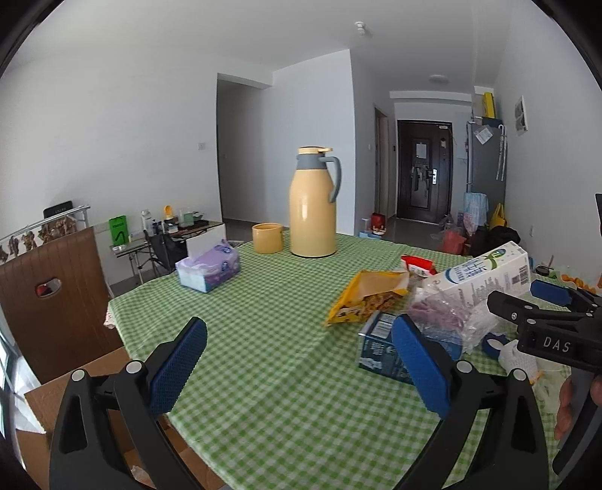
Q1. the depth at the yellow thermos at (312, 203)?
A) 0.29 metres B) 0.61 metres C) 1.29 metres
A1. B) 0.61 metres

Q2. Depth reading at the yellow cup at (267, 237)?
A) 0.69 metres B) 0.23 metres C) 0.39 metres
A2. A) 0.69 metres

Q3. How far are the purple tissue box at (209, 267) and the yellow thermos at (312, 203) from each other?
A) 0.17 metres B) 0.31 metres C) 0.09 metres
A3. B) 0.31 metres

Q4. Figure out whether the purple tissue box at (209, 267) or the green checked tabletop at (263, 339) is nearer the camera.
A) the purple tissue box B) the green checked tabletop
A4. B) the green checked tabletop

Q5. Which has more distance from the camera: the spot at pixel (448, 193) or the spot at pixel (397, 201)?
A) the spot at pixel (397, 201) B) the spot at pixel (448, 193)
A5. A) the spot at pixel (397, 201)

Q6. From the camera, how far is the spot at pixel (484, 285)?
A) 1.25 metres B) 0.59 metres C) 0.27 metres D) 2.67 metres
A6. C) 0.27 metres

Q7. the spot at pixel (156, 222) further from lens than the spot at pixel (447, 186)
A) Yes B) No
A7. B) No

